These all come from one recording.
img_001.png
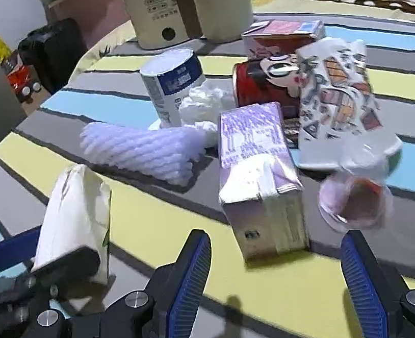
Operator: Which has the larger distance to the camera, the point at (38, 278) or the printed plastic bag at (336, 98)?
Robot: the printed plastic bag at (336, 98)
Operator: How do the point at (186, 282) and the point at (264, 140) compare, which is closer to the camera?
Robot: the point at (186, 282)
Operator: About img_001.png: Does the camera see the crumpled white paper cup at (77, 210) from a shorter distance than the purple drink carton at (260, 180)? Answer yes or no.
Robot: no
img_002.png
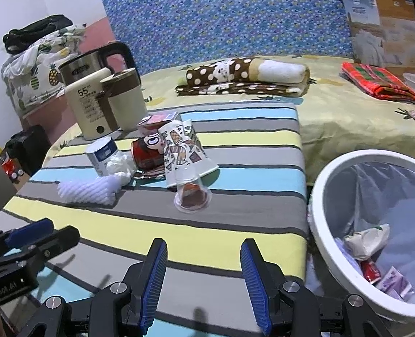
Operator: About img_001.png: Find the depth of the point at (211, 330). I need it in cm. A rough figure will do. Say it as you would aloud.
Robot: fourteen centimetres
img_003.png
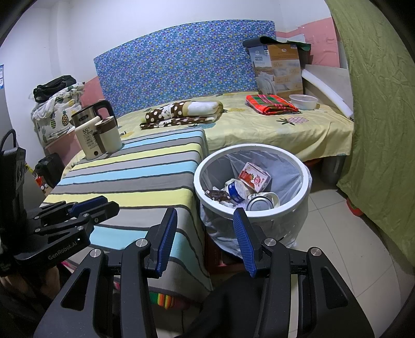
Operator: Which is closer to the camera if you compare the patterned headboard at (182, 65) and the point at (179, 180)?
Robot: the point at (179, 180)
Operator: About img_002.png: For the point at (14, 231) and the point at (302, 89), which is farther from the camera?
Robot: the point at (302, 89)
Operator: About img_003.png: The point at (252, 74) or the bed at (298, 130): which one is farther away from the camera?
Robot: the point at (252, 74)
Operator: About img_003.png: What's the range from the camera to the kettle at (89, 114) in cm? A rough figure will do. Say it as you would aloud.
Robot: fifty centimetres
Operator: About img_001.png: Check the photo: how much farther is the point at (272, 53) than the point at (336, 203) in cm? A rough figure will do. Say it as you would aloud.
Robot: eleven centimetres
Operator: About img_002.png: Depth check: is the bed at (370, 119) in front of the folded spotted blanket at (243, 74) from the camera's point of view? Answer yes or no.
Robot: yes
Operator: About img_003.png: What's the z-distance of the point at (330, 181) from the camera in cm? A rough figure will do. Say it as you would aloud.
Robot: eighty centimetres
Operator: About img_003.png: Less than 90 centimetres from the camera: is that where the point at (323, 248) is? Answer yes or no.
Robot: yes
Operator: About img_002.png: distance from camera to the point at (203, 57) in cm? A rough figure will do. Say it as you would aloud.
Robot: one hundred thirty-nine centimetres
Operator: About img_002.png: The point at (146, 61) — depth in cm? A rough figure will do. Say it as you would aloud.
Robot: one hundred forty-seven centimetres
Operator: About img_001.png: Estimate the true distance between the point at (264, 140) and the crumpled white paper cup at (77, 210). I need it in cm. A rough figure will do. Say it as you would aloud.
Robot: twelve centimetres
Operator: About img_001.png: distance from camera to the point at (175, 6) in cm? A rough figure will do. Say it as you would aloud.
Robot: forty centimetres
